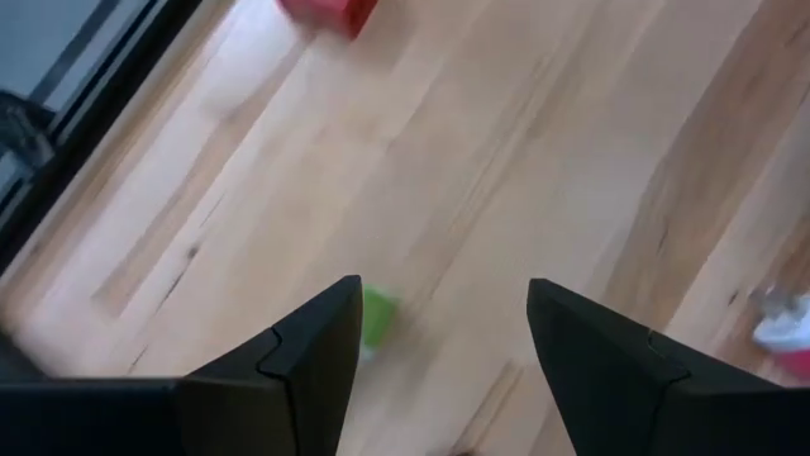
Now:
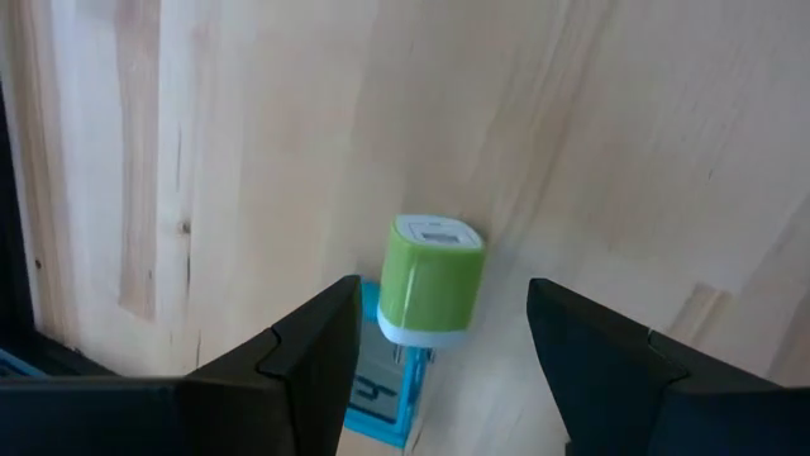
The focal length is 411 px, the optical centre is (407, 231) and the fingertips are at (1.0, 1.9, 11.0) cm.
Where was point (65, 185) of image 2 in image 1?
[109, 201]
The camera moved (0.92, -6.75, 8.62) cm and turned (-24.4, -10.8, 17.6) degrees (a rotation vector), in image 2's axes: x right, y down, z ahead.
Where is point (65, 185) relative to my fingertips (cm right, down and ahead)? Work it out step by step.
In image 1: (109, 201)
Lens distortion: small
With the camera's turn undone = (109, 201) rotated by (24.4, 10.8, -17.6) degrees = (175, 108)
Shift in x = 175 - 65 = 110 px
Pixels from centre = 175 - 407 = -232 px
Depth = (focal length · move right - pixels from centre · move ahead) / shift = (411 · 0.92 - (-232) · 8.62) / 110 = (378.12 - (-1999.84)) / 110 = 2377.96 / 110 = 21.6 cm
Right of the camera ≈ -18.2 cm
Down from the camera ≈ -2.4 cm
From the fingertips = (right, down, depth) - fingertips = (-18.2, -2.4, 21.6) - (1.0, 1.9, 11.0) = (-19.2, -4.3, 10.6) cm
Between the fingers? no
